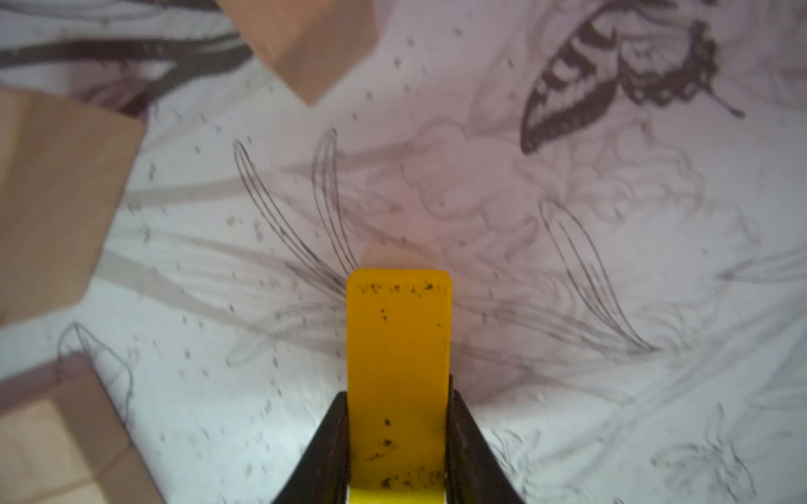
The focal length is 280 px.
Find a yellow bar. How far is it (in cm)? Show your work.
Location: (399, 301)
Opposite edges: (348, 386), (448, 386)
Size in pixels = 448 − 348 = 100 px
True size ≈ 2.9 cm
Depth = focal length × true size ÷ size in pixels = 280 × 2.9 ÷ 100 = 8.1 cm
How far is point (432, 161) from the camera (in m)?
0.091
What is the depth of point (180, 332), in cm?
10.1
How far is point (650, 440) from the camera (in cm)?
10.3
